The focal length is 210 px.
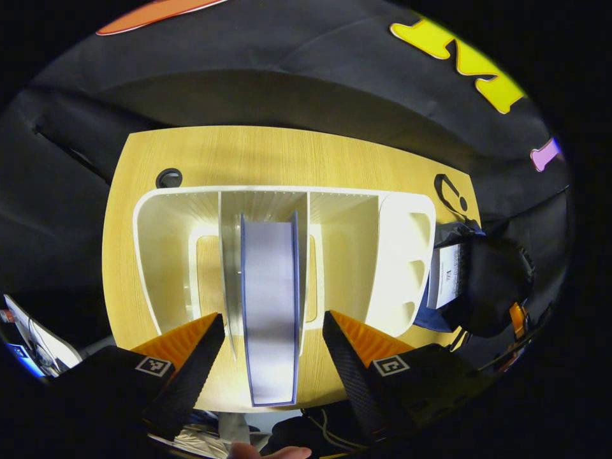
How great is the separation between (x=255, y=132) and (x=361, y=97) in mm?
229

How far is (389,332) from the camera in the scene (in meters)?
0.235

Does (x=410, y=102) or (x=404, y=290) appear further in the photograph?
(x=410, y=102)

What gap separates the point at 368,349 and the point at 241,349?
0.983ft

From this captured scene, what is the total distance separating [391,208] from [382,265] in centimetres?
7.2

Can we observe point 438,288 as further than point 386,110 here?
Yes

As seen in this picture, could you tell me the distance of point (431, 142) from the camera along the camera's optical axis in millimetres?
414

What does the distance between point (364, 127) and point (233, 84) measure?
0.961 feet

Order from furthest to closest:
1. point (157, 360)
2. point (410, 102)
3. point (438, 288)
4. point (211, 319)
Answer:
point (438, 288)
point (410, 102)
point (211, 319)
point (157, 360)

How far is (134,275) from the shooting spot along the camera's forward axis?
0.809 ft

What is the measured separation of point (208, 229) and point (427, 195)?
558 mm

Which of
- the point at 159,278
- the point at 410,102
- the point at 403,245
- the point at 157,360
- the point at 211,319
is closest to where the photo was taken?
the point at 157,360

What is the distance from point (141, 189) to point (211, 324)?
325 millimetres

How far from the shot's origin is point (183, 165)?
308 millimetres

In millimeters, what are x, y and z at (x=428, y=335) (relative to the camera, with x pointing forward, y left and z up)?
(449, -387, -354)

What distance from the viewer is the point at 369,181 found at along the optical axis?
43.6 cm

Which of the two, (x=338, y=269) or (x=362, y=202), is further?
(x=338, y=269)

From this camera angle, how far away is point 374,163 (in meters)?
0.452

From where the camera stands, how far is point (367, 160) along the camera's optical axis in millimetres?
446

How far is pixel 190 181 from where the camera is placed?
0.310 meters

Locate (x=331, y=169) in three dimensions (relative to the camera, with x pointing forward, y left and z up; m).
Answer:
(0.406, -0.055, 0.143)

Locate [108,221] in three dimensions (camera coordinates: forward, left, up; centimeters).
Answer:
(23.8, 36.0, 1.9)

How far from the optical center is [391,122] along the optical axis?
36.0 cm
